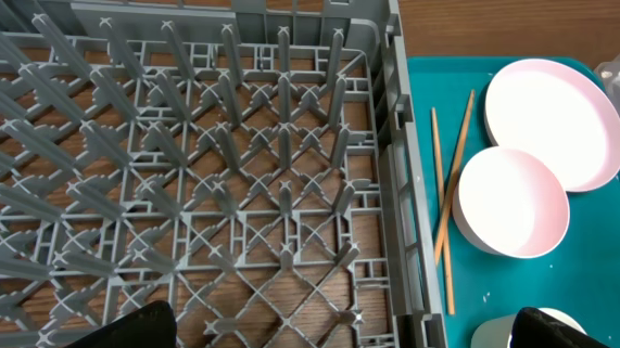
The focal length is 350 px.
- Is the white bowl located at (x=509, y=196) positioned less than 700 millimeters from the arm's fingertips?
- yes
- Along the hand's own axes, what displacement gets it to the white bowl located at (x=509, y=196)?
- 183 millimeters to the right, 101 millimeters down and 282 millimeters forward
